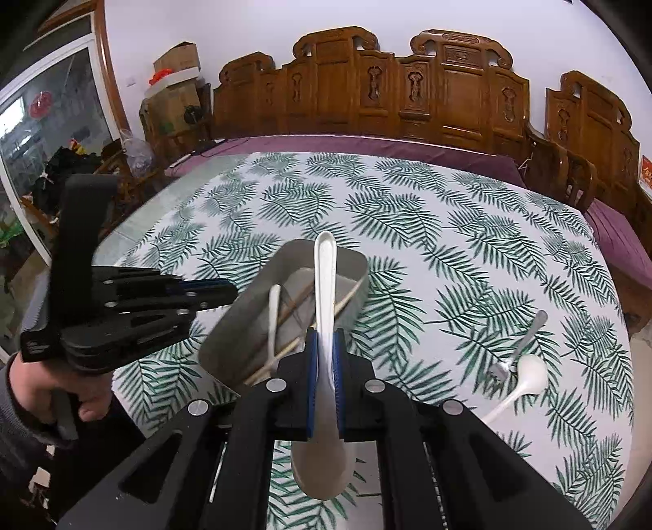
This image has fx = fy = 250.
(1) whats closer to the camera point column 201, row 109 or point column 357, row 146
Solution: Point column 357, row 146 is closest.
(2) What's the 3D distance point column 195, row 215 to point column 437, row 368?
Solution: 605 mm or so.
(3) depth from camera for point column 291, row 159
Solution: Roughly 719 mm from the viewpoint.
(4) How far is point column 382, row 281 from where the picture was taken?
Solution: Its depth is about 339 mm.
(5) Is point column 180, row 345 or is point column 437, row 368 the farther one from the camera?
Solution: I think point column 180, row 345.
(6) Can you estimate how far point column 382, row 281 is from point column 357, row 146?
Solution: Approximately 936 mm.
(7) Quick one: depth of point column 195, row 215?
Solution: Its depth is about 560 mm.
